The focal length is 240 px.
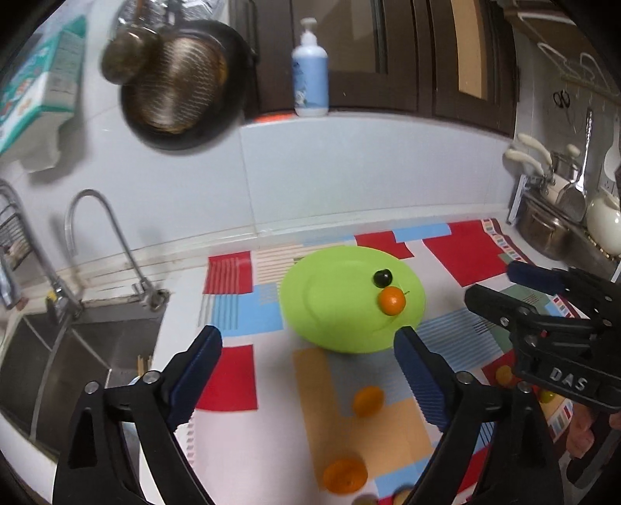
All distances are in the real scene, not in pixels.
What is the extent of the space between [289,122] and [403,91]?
26.6 centimetres

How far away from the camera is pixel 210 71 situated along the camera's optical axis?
0.738 feet

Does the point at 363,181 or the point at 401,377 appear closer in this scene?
the point at 401,377

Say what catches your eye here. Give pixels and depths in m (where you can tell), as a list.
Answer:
- dark plum-like fruit (382, 277): 0.355 m
- curved faucet (122, 240): 0.298 m
- steel sink (58, 357)
- white kettle (604, 222)
- pan (183, 86): 0.227 m
- small yellow fruit (505, 375)

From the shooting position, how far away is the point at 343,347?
10.86 inches

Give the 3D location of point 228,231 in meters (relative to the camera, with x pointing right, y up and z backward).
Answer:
(-0.150, 0.062, -0.435)

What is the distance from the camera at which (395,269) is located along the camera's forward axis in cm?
38.1

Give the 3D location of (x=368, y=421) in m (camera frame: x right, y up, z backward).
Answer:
(0.066, -0.171, -0.213)

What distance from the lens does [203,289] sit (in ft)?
1.239

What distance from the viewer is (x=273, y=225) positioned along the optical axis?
0.446 meters

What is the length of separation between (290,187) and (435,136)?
31.0 centimetres

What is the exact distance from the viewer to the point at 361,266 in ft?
1.322

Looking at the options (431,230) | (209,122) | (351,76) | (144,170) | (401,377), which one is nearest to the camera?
(401,377)

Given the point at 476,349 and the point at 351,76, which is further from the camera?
the point at 351,76

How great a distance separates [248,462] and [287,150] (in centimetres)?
43.5

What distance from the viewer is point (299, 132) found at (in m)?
0.346

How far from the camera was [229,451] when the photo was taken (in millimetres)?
187

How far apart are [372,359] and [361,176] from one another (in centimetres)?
31.4
